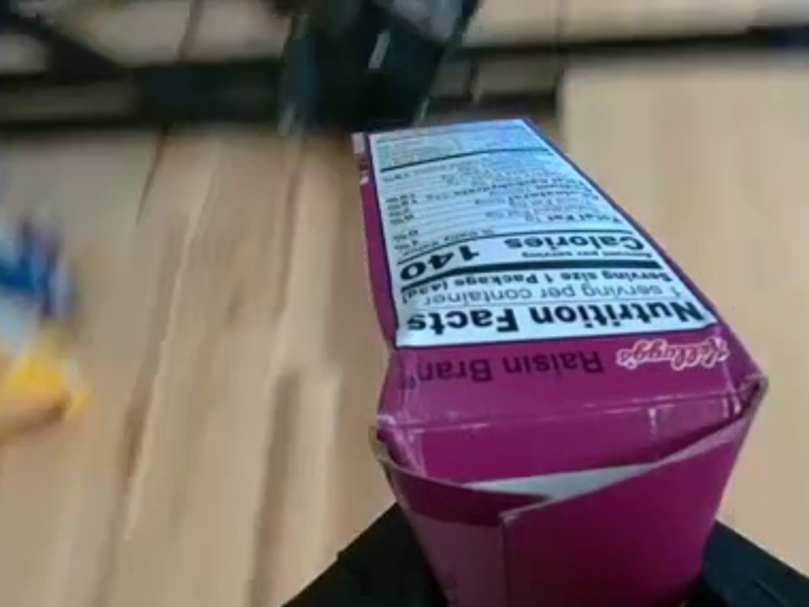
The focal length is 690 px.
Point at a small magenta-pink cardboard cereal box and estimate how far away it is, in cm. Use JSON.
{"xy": [573, 386], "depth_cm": 6.4}
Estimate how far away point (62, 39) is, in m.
0.54
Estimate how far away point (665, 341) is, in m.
0.07
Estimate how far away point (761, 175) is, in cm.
46.0
